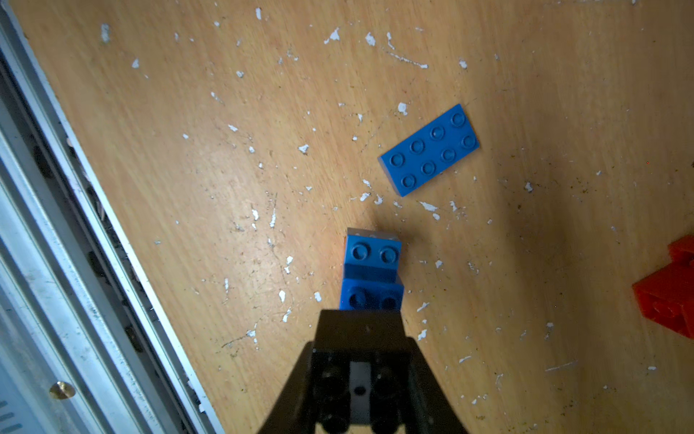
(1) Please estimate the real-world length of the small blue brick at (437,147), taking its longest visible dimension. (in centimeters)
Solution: Around 6.3 centimeters
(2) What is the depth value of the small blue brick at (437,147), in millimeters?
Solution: Around 166 millimeters
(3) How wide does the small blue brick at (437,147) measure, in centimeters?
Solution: Around 3.1 centimeters
